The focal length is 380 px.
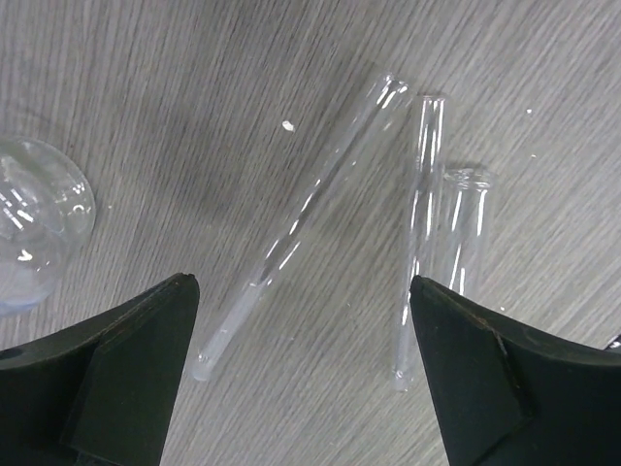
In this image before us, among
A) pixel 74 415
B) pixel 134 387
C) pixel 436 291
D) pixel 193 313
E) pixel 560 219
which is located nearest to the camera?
pixel 74 415

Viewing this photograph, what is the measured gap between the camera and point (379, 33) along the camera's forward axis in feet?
0.471

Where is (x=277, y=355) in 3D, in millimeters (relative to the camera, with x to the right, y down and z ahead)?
(-19, 67, 211)

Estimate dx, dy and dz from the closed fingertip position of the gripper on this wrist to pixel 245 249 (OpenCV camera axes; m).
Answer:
(-0.029, -0.011, 0.037)

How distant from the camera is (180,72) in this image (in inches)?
6.13

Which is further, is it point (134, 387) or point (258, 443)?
point (258, 443)

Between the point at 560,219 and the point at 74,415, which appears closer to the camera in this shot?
the point at 74,415

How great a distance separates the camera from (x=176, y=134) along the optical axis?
16.6 centimetres

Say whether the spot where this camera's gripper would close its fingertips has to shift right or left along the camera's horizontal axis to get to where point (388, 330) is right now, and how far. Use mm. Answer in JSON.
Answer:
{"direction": "right", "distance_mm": 43}

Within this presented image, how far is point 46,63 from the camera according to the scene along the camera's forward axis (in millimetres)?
159

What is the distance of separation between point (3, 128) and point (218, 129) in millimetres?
101

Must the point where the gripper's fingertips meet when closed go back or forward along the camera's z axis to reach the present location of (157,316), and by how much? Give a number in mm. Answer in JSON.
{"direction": "back", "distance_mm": 41}

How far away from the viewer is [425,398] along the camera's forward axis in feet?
0.703

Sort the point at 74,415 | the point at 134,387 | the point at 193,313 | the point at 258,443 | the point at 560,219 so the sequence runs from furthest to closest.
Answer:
the point at 258,443, the point at 560,219, the point at 193,313, the point at 134,387, the point at 74,415

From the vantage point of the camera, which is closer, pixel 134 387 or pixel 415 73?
pixel 134 387

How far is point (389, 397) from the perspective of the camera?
0.710 ft

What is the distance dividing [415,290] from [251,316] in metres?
0.095

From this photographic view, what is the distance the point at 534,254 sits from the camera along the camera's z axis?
0.174 m

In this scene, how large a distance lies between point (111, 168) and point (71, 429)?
5.29 inches

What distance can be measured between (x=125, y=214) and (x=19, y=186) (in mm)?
46

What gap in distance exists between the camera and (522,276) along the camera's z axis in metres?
0.179

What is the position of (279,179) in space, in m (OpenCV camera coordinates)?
(-0.014, -0.025, 0.170)

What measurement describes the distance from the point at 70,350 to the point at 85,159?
0.427 ft

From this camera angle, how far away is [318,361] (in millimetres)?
210

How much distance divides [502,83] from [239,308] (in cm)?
15.8

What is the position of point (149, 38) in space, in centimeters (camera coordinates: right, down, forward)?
(-6.5, -7.9, 15.1)

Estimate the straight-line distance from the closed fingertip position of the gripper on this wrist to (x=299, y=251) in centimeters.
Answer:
3.6
